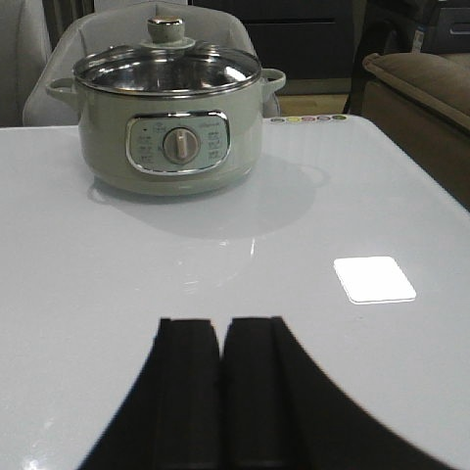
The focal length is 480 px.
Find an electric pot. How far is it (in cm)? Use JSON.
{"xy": [165, 128], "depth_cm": 53.4}
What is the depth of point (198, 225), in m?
0.562
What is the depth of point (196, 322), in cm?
11.3
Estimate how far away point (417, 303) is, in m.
0.449
